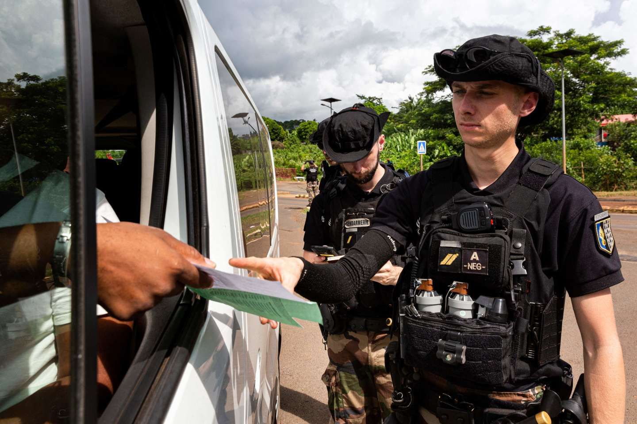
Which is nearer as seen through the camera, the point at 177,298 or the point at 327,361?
the point at 177,298

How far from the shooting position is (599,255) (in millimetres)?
1542

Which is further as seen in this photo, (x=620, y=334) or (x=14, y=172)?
(x=620, y=334)

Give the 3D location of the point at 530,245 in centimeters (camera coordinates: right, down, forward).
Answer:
(70, 11, 162)

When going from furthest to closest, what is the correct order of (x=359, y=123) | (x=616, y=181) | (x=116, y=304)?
1. (x=616, y=181)
2. (x=359, y=123)
3. (x=116, y=304)

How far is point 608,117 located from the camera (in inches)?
1339

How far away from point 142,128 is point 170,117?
0.60 ft

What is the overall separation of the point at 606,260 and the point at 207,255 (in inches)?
48.7

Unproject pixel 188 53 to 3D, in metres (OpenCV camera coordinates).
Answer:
(-0.39, -0.47, 1.45)

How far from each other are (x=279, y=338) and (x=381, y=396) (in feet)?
3.61

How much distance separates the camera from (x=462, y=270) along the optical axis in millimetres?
1640

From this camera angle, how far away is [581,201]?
1559mm

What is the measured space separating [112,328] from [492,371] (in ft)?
3.78

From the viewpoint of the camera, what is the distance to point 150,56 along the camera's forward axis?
5.24 feet

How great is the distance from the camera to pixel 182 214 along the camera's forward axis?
4.64 feet

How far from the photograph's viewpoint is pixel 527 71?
1643 mm

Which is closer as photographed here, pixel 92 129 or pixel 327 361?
pixel 92 129

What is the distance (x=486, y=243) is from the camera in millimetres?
1611

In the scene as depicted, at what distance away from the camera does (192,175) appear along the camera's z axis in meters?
1.40

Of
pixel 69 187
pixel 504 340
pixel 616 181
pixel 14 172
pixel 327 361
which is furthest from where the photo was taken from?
pixel 616 181

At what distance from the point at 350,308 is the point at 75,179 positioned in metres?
2.19

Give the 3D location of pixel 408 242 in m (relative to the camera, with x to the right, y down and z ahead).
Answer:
(0.38, 0.13, 2.04)

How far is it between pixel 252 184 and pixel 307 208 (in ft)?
52.0
